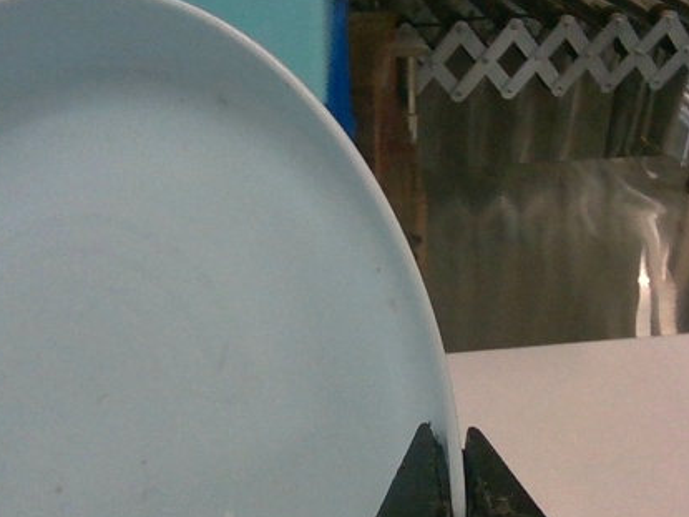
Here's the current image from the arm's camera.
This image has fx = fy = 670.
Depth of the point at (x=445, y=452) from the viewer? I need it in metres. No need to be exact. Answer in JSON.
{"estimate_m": 0.09}
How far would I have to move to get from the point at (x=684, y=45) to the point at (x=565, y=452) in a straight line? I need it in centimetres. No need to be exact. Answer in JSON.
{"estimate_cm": 122}
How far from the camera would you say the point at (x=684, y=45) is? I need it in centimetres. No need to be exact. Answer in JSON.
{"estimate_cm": 138}
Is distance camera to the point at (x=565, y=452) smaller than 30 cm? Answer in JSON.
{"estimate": false}
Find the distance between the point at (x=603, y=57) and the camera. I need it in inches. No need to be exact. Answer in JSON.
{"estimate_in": 56}
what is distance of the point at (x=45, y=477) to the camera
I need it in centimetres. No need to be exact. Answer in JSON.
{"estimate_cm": 13}
